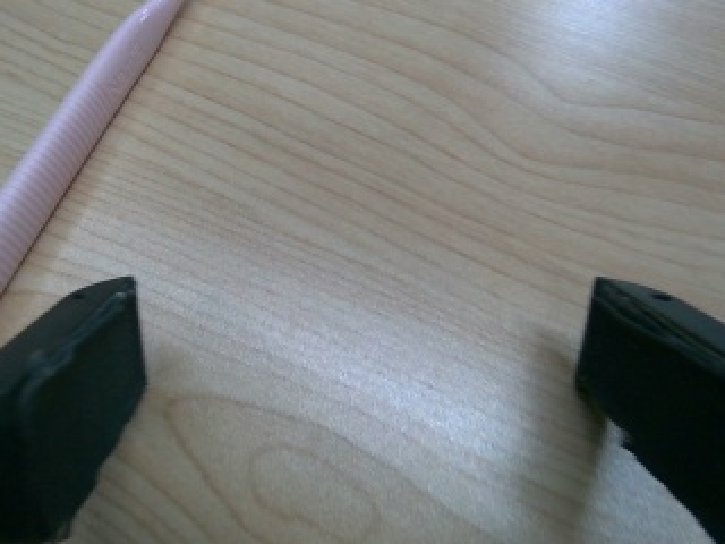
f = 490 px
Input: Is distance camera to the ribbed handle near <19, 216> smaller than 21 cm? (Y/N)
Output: Y
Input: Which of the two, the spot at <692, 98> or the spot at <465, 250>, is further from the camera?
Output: the spot at <692, 98>
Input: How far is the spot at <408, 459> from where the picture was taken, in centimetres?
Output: approx. 9.5 cm
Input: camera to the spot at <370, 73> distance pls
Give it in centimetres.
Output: approx. 14.2 cm
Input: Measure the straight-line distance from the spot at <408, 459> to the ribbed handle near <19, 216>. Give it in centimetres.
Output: approx. 9.9 cm
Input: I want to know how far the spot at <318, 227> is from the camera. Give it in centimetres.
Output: approx. 11.7 cm
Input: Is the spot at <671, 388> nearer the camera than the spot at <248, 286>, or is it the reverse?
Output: the spot at <671, 388>
